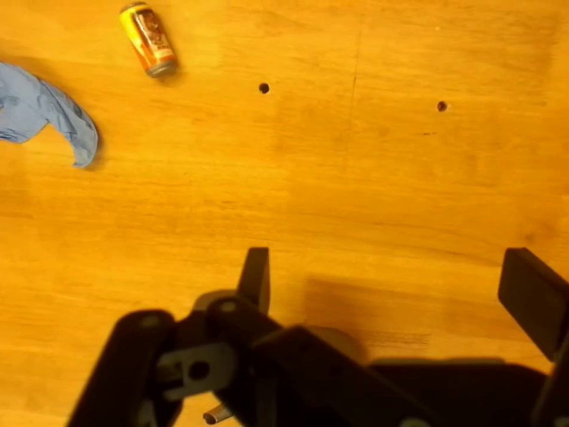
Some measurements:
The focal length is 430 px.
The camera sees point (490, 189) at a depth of 39 centimeters.
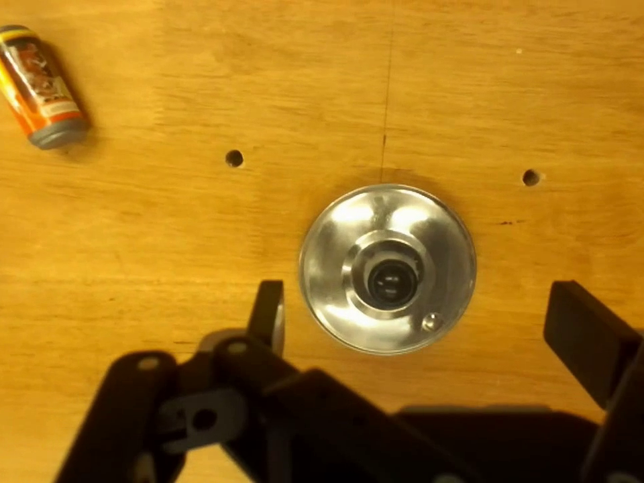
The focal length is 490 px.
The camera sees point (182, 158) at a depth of 27 centimeters.
